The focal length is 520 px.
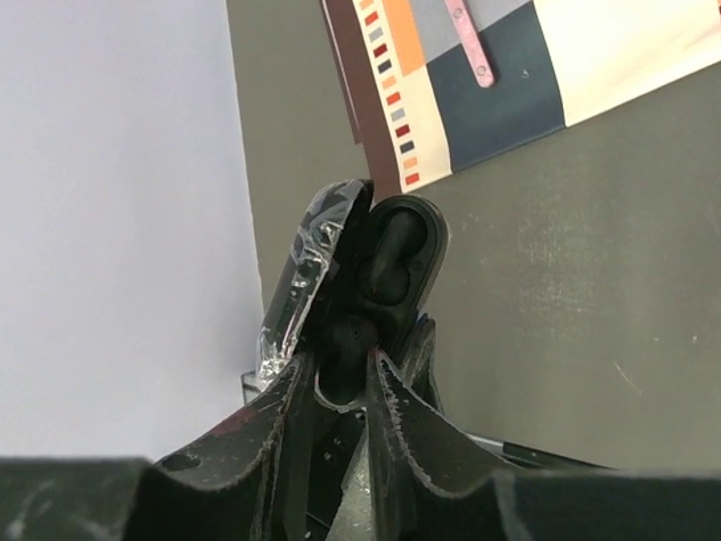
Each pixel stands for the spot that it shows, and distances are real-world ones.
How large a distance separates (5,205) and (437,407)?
45.8 cm

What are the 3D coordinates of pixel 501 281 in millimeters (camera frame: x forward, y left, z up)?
(403, -109, -8)

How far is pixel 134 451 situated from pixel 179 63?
0.432 metres

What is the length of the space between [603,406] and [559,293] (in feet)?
0.279

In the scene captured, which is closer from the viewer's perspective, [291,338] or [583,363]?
[291,338]

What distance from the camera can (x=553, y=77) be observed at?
0.353 metres

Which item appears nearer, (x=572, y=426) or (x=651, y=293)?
(x=651, y=293)

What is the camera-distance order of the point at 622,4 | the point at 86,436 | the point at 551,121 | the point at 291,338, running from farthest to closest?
the point at 86,436 → the point at 551,121 → the point at 622,4 → the point at 291,338

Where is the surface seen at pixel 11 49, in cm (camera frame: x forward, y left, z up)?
(46.4, 31.3, 19.7)

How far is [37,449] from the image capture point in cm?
48.6

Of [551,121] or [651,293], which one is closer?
[651,293]

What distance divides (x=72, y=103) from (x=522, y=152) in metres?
0.422

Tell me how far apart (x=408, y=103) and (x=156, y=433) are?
0.445 m

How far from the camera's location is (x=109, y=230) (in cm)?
53.1

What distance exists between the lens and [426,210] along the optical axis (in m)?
0.147

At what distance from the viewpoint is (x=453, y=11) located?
0.384 metres

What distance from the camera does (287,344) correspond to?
13.7 cm

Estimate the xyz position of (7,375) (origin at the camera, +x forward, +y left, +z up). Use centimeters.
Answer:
(46.6, 32.5, -9.7)

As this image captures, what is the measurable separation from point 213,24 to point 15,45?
205mm

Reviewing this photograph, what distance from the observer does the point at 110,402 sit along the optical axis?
0.537 m

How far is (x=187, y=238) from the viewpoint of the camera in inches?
23.48

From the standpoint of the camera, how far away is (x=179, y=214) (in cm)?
58.8

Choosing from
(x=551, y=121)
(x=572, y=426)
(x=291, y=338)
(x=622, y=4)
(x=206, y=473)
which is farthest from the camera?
(x=572, y=426)
